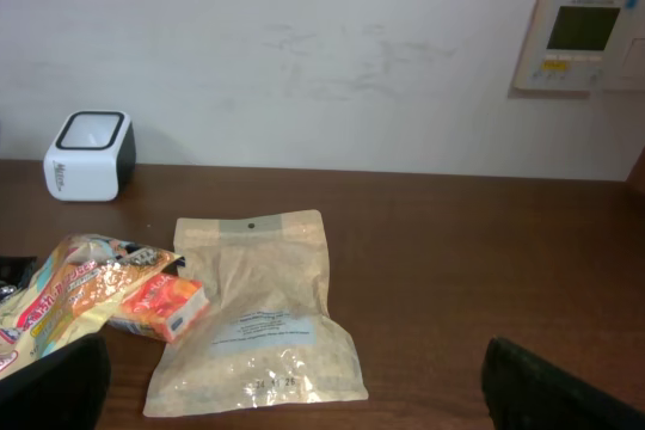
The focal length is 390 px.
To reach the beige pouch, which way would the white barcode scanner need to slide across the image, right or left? right
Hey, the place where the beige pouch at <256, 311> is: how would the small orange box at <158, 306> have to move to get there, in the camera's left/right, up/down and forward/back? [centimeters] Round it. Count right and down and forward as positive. 8, 0, -1
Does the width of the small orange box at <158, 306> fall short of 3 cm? No
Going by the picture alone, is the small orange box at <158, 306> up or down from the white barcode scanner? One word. down
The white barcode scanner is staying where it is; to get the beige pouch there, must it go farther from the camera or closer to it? farther
